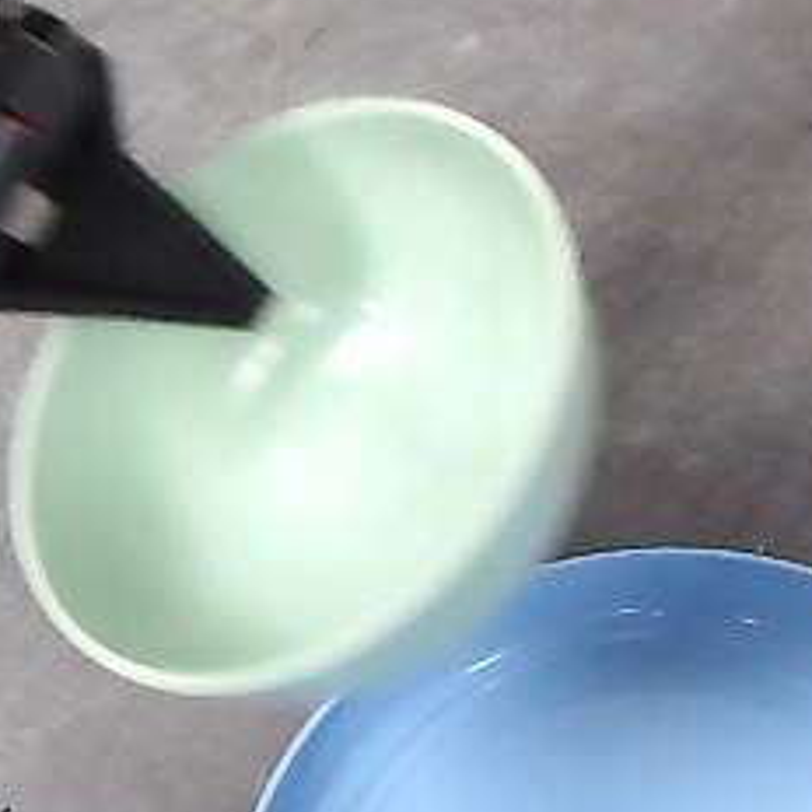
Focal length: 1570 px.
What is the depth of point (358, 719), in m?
0.422
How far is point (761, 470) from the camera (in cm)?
45.6
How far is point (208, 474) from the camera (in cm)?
40.4
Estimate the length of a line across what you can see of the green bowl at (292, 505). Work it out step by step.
Real size: about 14.3 cm
Opposite edges: (98, 661), (538, 177)
Apparent size = sqrt((538 - 98)^2 + (661 - 177)^2) = 654 px
